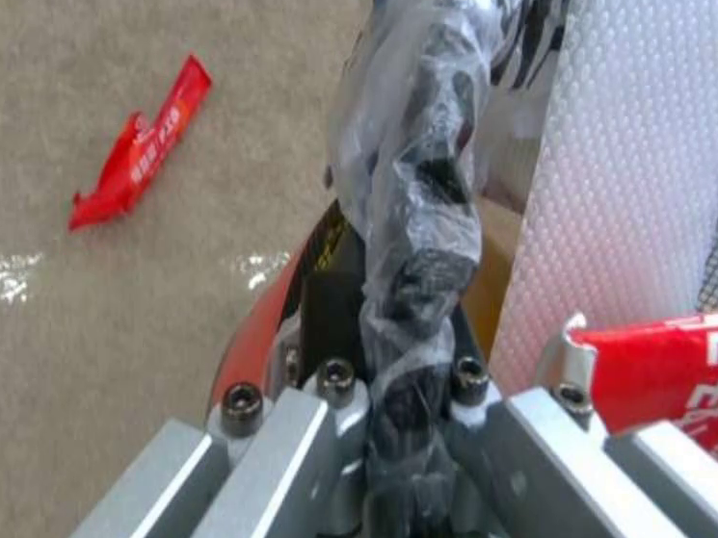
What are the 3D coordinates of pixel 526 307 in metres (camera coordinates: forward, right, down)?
(0.132, 0.046, 0.008)

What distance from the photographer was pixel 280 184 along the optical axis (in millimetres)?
608

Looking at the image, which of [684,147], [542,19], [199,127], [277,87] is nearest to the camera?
[542,19]

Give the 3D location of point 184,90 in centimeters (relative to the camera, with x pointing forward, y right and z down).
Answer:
(56.6, -21.5, -16.5)

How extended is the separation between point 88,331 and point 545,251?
45.9 centimetres

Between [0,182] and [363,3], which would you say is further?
[363,3]

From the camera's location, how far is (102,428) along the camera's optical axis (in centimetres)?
43.0

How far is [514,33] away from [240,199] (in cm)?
50.7

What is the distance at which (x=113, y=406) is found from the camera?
0.440m

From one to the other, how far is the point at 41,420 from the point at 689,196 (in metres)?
0.485

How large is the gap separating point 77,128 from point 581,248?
1.836 feet

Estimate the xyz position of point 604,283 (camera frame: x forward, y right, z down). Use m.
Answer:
(0.138, 0.070, 0.003)

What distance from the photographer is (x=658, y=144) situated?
13.0 cm

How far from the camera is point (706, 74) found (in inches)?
5.11

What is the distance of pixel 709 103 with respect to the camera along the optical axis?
0.133 meters

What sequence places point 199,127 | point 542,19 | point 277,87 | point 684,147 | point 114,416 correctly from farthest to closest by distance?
point 277,87 → point 199,127 → point 114,416 → point 684,147 → point 542,19

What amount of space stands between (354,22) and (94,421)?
23.20 inches

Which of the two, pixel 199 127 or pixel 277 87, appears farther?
pixel 277 87

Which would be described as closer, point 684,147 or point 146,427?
point 684,147

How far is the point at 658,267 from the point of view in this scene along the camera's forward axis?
145 millimetres

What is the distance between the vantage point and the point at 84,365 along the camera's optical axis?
441mm

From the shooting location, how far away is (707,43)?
126mm
